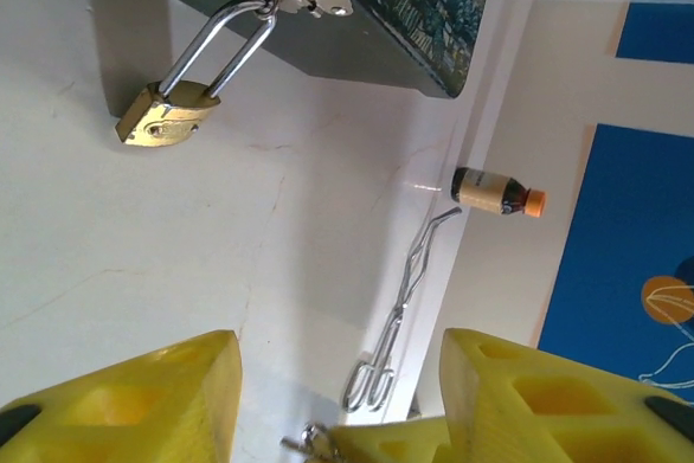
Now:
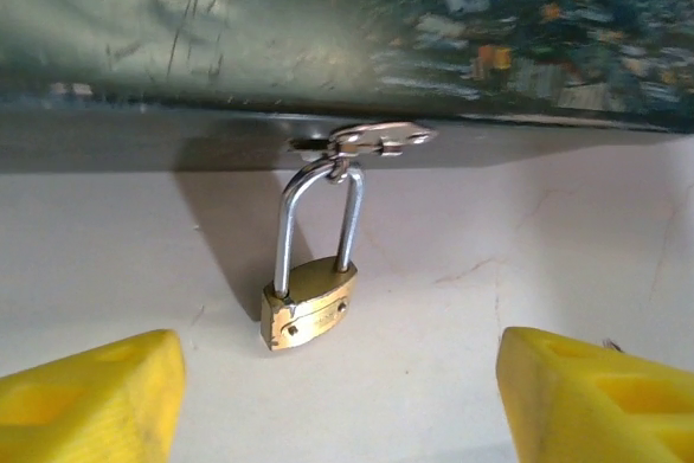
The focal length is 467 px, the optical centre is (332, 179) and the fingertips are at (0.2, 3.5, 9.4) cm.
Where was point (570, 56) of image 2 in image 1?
[424, 10]
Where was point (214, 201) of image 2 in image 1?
out of view
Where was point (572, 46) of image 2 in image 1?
[428, 5]
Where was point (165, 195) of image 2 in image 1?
out of view
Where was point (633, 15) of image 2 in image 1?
[455, 7]
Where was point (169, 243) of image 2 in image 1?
[61, 11]
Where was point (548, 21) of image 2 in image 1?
out of view
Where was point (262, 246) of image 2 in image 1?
[140, 54]
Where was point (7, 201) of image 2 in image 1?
out of view
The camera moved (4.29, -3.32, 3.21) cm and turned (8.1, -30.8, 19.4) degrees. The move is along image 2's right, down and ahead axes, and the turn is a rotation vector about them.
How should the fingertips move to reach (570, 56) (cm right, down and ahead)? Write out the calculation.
In image 1: (424, 10)
Lens distortion: small
With the camera's turn undone = (424, 10) rotated by (-8.1, 30.8, -19.4) degrees = (657, -24)
Shift in x = 657 - 570 = 87 px
Pixels from centre = 657 - 332 = 325 px
Depth = (focal length · move right - pixels from centre · move ahead) / shift = (467 · 4.29 - 325 · 3.21) / 87 = (2003.43 - 1043.25) / 87 = 960.18 / 87 = 11.0 cm
Right of the camera = (x - centre x) · depth / focal length = (570 - 332) · 11.0 / 467 = 5.6 cm
Down from the camera = (y - centre y) · depth / focal length = (56 - 179) · 11.0 / 467 = -2.9 cm
From the fingertips = (right, down, depth) - fingertips = (5.6, -2.9, 11.0) - (0.2, 3.5, 9.4) = (5.4, -6.4, 1.6) cm
Between the fingers? no
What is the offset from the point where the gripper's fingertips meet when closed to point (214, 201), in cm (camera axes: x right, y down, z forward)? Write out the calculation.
In image 1: out of view, so can't triangulate
Estimated depth ≈ 15.2 cm
Right of the camera = (x - centre x) · depth / focal length = (214 - 332) · 15.2 / 467 = -3.8 cm
Down from the camera = (y - centre y) · depth / focal length = (201 - 179) · 15.2 / 467 = 0.7 cm
From the fingertips = (right, down, depth) - fingertips = (-3.8, 0.7, 15.2) - (0.2, 3.5, 9.4) = (-4.0, -2.8, 5.8) cm
Between the fingers? no
